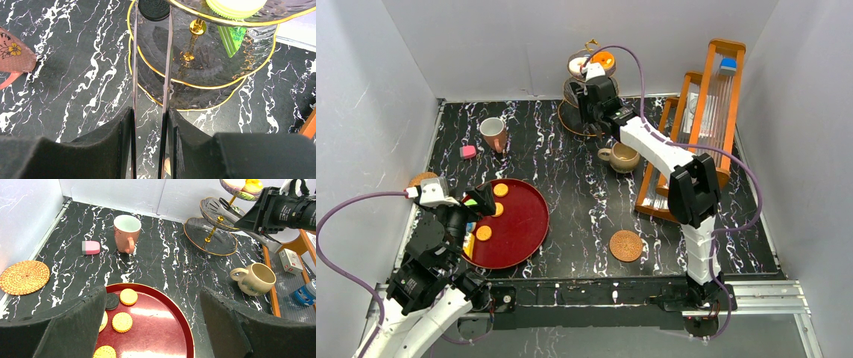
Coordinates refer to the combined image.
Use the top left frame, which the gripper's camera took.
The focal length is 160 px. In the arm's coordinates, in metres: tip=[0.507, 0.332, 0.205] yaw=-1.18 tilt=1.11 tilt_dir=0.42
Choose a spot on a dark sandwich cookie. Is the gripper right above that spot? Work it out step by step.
Dark sandwich cookie: at (153, 8)
Spot straight below the gripper: (158, 120)
Error right in the picture ≈ 0.006 m, after correcting for the viewing angle (in raw pixels, the point is left of the landing spot)
Error up in the picture ≈ 0.091 m
Picture right, in the arm's axes = (cos(yaw), sin(yaw)) = (cos(-1.18), sin(-1.18)) = (0.381, -0.925)
Picture up, in the arm's axes = (-sin(yaw), cos(yaw)) = (0.925, 0.381)
Move = error right × picture right + error up × picture up = 0.006 × (0.381, -0.925) + 0.091 × (0.925, 0.381) = (0.086, 0.029) m
New position = tip + move = (0.507, 0.332) + (0.086, 0.029) = (0.593, 0.361) m
Length of the move = √(0.086² + 0.029²) = 0.091 m
Lined up (within 0.02 m)? 0.091 ≥ 0.02, so no
